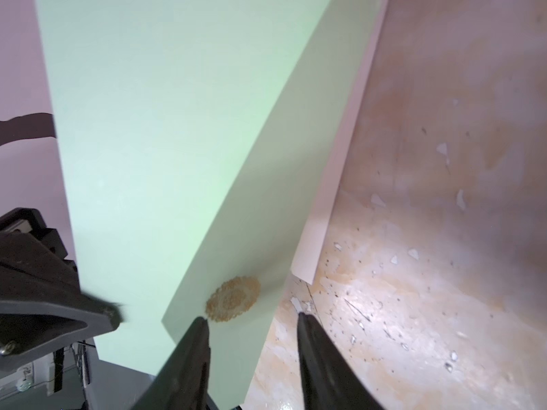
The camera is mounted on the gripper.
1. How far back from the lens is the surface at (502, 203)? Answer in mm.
129 millimeters.
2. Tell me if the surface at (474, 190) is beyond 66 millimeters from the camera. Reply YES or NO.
YES.
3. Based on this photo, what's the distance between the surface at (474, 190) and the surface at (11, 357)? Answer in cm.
27.9 centimeters.
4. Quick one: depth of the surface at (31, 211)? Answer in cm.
15.6 centimeters.
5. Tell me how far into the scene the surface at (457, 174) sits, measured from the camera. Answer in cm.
13.9 centimeters.
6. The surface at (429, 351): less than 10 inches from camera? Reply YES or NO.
YES.
